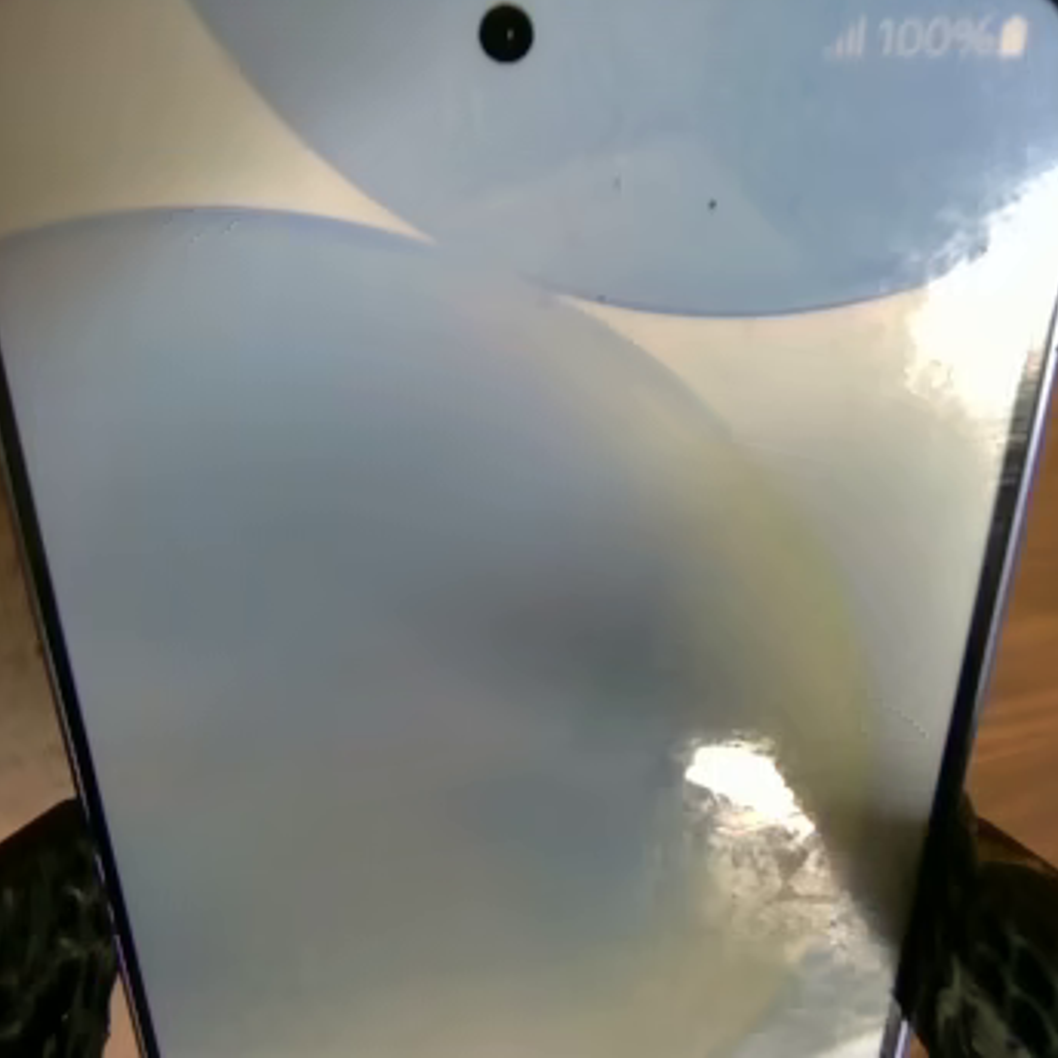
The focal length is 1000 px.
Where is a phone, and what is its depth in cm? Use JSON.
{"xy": [518, 272], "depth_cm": 6.6}
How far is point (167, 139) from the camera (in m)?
0.064
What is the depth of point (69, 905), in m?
0.080
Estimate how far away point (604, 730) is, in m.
0.080
